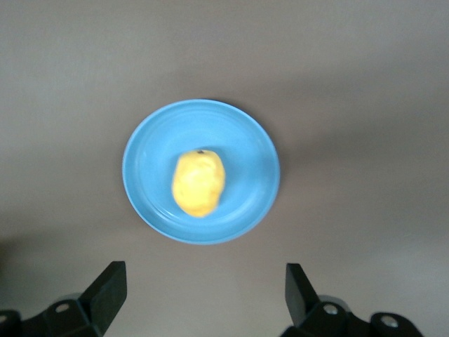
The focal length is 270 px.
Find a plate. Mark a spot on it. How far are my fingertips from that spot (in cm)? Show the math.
Where the fingertips would meet: pixel (208, 268), depth: about 16.4 cm
Plate: pixel (183, 126), depth: about 34.8 cm
Ahead = object depth - fingertip depth = 34.8 - 16.4 = 18.4 cm
Right of the fingertips: about -4.4 cm
Down from the fingertips: about -11.5 cm
Distance = sqrt(ahead^2 + right^2 + down^2) = sqrt(18.4^2 + (-4.4)^2 + (-11.5)^2) = 22.1 cm
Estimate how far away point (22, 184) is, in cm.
37.4
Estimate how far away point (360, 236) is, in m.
0.42
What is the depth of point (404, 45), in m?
0.33
